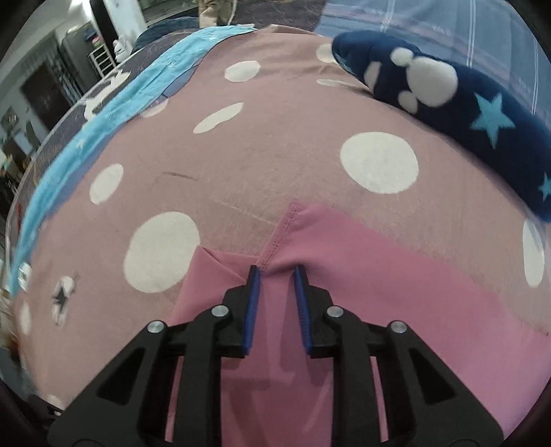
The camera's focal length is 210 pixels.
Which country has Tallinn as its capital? Tallinn is the capital of Estonia.
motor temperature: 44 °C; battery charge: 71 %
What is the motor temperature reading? 44 °C
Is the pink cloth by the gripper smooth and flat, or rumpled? The pink cloth is rumpled.
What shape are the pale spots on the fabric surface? The pale spots are round or oval.
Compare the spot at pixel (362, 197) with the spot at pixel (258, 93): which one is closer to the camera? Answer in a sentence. Comparing the spot at pixel (362, 197) and the spot at pixel (258, 93), the smaller distance from the camera belongs to the spot at pixel (362, 197).
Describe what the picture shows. Two dark gripper fingers are at a pink cloth on a spotted fabric surface, with a navy star-patterned item and a light blue strip of fabric near the edges.
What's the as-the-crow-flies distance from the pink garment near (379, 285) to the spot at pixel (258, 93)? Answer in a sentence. The distance of the pink garment near (379, 285) from the spot at pixel (258, 93) is about 27.5cm.
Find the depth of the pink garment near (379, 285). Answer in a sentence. The range from the camera to the pink garment near (379, 285) is 10.7cm.
